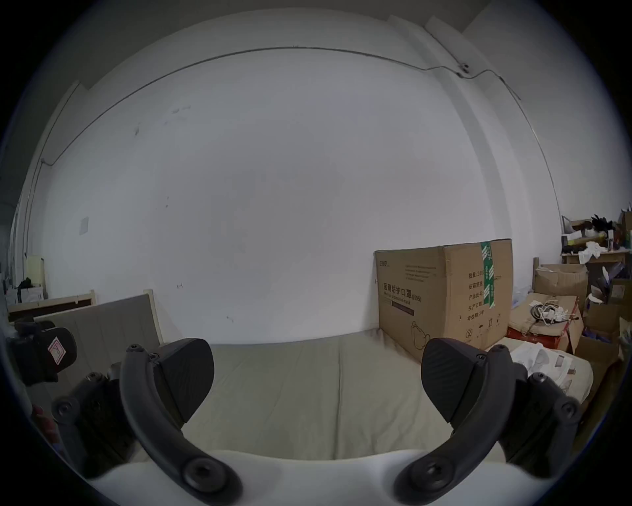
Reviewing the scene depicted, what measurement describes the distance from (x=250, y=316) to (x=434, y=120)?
2187 mm

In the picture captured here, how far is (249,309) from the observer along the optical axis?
1.038 m

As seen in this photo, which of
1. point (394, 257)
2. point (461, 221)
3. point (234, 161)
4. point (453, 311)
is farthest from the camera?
point (461, 221)

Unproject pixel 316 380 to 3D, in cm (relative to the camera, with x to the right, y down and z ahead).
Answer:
(0.1, 50.8, 63.5)

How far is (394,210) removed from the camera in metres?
1.142

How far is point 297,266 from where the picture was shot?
1081 millimetres

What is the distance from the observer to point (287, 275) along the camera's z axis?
1.072 meters

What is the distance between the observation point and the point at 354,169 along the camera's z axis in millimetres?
1128

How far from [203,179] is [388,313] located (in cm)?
142.2

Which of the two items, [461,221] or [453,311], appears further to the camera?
[461,221]

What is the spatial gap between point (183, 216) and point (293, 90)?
1246 mm

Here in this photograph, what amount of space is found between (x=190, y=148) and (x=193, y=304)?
3.577ft

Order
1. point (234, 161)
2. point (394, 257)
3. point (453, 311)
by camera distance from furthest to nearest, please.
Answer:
point (234, 161), point (394, 257), point (453, 311)

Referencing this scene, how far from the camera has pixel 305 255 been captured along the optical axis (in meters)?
1.088

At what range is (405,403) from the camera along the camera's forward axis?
0.428 metres

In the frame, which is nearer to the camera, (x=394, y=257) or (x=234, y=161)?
(x=394, y=257)

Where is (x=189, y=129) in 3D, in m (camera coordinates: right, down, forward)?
(-0.971, -0.953, 1.014)

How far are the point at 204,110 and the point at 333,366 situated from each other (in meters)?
1.926

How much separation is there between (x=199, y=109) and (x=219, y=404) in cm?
189.6

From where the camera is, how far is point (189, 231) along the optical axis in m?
1.009

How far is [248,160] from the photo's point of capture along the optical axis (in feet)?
3.484

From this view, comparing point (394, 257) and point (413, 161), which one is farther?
point (413, 161)

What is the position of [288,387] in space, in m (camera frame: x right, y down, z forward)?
(-0.105, 0.517, 0.596)
